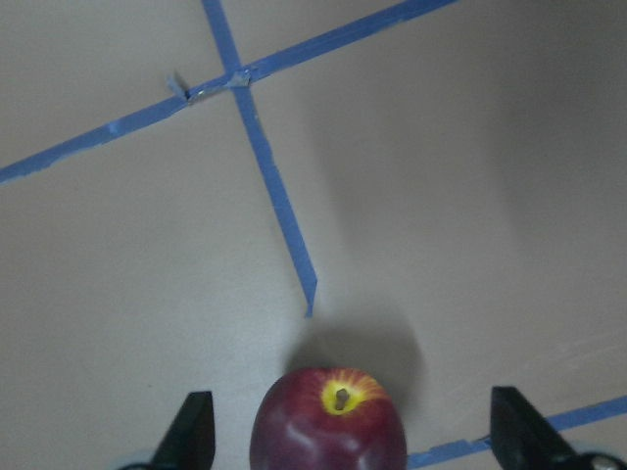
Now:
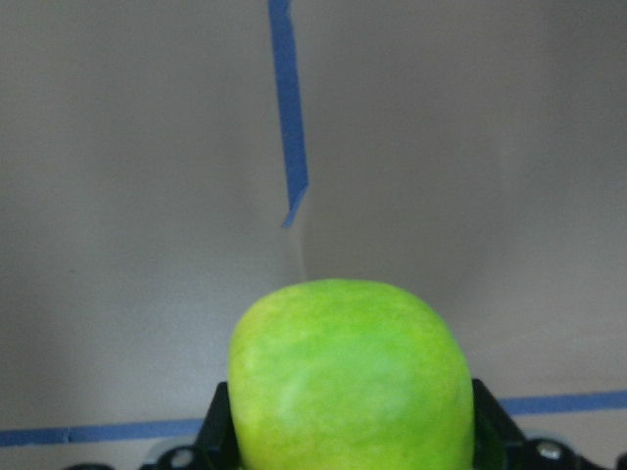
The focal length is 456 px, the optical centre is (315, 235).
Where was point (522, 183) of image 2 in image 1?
[602, 209]
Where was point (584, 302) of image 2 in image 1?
out of view
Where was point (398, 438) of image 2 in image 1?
out of view
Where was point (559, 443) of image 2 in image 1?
on the gripper
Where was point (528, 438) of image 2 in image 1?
on the gripper
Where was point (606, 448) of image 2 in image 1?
out of view
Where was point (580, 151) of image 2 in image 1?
out of view
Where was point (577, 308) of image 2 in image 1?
out of view
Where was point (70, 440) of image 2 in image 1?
out of view
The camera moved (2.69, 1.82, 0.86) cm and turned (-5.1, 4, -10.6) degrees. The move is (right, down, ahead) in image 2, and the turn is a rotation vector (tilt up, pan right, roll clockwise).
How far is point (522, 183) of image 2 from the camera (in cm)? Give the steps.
Same point in image 1: (602, 209)
Lens distortion: small
With the camera's turn undone = (602, 209) rotated by (5.1, -4, 10.6) degrees = (564, 219)
Parallax in x = 564 - 522 = 42 px
Pixels from centre = 564 - 315 = 249 px
Depth = (focal length × move right - pixels from centre × move ahead) / parallax = (456 × 2.69 - 249 × 0.86) / 42 = (1226.64 - 214.14) / 42 = 1012.5 / 42 = 24.1 cm
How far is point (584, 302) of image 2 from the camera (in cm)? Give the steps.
Same point in image 1: out of view, so can't triangulate
Depth ≈ 24.7 cm
